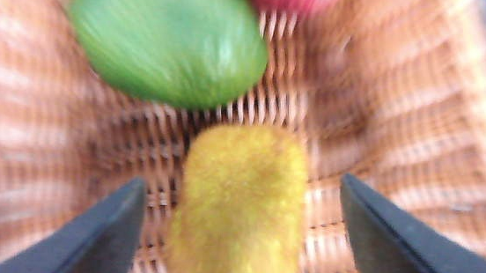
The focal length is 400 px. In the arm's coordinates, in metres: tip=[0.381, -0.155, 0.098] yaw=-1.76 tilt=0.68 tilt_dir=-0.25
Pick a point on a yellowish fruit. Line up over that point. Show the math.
Yellowish fruit: pixel (236, 214)
Where the gripper would land: (245, 192)
Gap right in the picture ≈ -0.003 m
Gap up in the picture ≈ -0.008 m
Picture right, in the arm's axes = (cos(yaw), sin(yaw)) = (cos(-1.76), sin(-1.76)) = (-0.188, -0.982)
Picture up, in the arm's axes = (-sin(yaw), cos(yaw)) = (0.982, -0.188)
Move = gap right × picture right + gap up × picture up = -0.003 × (-0.188, -0.982) + (-0.008) × (0.982, -0.188) = (-0.007, 0.004) m
Goal = tip + move = (0.381, -0.155) + (-0.007, 0.004) = (0.374, -0.151) m
Distance to move = √((-0.007)² + 0.004²) = 0.008 m
Lined up before moving (within 0.02 m)? 0.008 < 0.02, so yes
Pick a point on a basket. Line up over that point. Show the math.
Basket: pixel (414, 127)
Where the gripper would land: (245, 192)
Gap right in the picture ≈ 0.074 m
Gap up in the picture ≈ 0.028 m
Picture right, in the arm's axes = (cos(yaw), sin(yaw)) = (cos(-1.76), sin(-1.76)) = (-0.188, -0.982)
Picture up, in the arm's axes = (-sin(yaw), cos(yaw)) = (0.982, -0.188)
Move = gap right × picture right + gap up × picture up = 0.074 × (-0.188, -0.982) + 0.028 × (0.982, -0.188) = (0.014, -0.078) m
Goal = tip + move = (0.381, -0.155) + (0.014, -0.078) = (0.395, -0.233) m
Distance to move = √(0.014² + (-0.078)²) = 0.079 m
Lined up before moving (within 0.02 m)? 0.079 ≥ 0.02, so no
